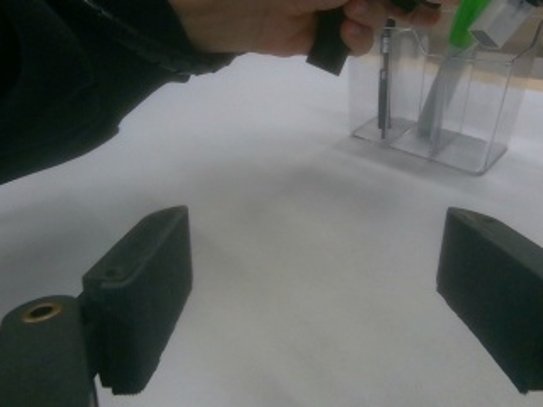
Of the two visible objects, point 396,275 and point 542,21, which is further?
point 542,21

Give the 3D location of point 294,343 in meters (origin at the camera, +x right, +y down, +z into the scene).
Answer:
(0.012, 0.071, 0.188)

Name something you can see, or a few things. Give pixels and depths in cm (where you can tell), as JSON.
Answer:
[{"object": "dark pen", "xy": [384, 77], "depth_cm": 29.4}, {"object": "clear holder", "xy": [453, 102]}]

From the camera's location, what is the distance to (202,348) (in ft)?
0.631

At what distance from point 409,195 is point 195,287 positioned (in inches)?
6.51

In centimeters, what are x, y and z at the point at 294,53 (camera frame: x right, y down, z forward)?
(1.4, -9.2, 22.6)

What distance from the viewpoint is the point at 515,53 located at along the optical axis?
262mm

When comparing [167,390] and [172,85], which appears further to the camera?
[172,85]

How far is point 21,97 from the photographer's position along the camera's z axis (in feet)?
0.636

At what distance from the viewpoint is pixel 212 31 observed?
19.8cm

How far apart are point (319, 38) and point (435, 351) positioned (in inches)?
7.25

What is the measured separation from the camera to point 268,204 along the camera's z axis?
0.285 metres

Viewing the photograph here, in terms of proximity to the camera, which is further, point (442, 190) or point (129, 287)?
point (442, 190)

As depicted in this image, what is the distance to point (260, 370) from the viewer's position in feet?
0.586

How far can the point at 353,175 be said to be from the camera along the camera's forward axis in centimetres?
30.1

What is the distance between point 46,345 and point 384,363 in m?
0.156

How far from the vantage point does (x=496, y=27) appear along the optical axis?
0.229 metres

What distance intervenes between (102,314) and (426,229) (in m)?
0.220
